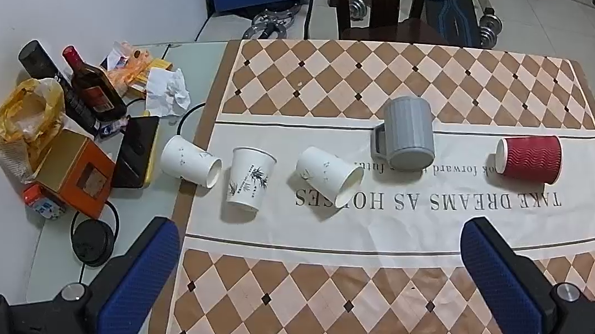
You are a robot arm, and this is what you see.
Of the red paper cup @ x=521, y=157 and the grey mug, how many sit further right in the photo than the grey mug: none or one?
One.
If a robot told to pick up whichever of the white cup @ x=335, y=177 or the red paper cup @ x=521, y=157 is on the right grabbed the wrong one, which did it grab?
The white cup.
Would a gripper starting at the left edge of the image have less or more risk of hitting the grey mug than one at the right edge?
Less.
